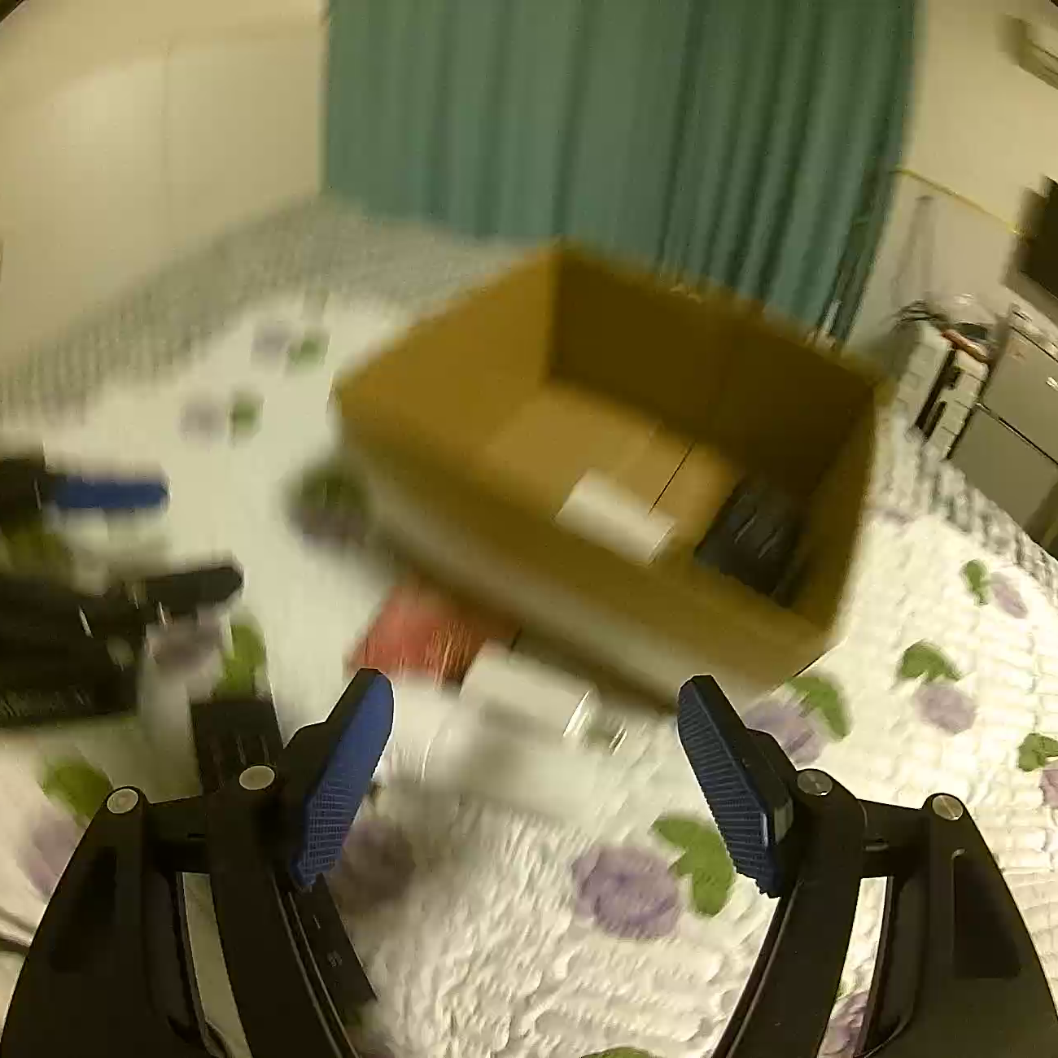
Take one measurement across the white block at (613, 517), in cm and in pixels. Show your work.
Real span ≈ 5.4 cm
Edge pixels: (569, 492), (667, 549)
Apparent span = √((667 - 569)² + (549 - 492)²) = 113 px
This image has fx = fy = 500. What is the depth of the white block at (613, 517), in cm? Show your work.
Distance from the camera = focal length × real span / apparent span = 500 × 5.4 / 113 = 23.9 cm
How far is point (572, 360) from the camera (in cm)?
34.0
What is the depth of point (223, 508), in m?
0.260
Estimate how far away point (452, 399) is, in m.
0.271
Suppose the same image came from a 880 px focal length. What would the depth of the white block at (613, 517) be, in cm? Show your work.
Distance from the camera = focal length × real span / apparent span = 880 × 5.4 / 113 = 42.1 cm
